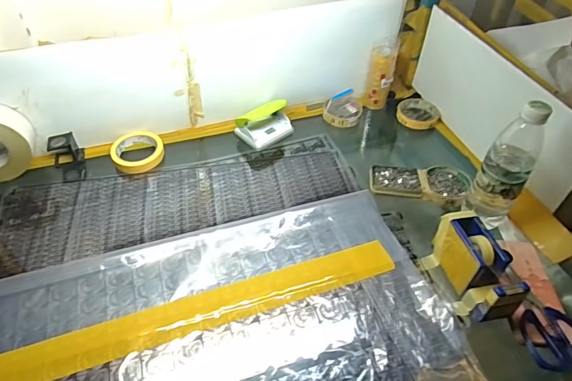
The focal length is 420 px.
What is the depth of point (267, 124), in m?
0.817
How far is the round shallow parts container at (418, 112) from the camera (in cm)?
90.2
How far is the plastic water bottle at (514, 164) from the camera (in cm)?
62.5
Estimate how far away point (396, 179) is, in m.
0.743
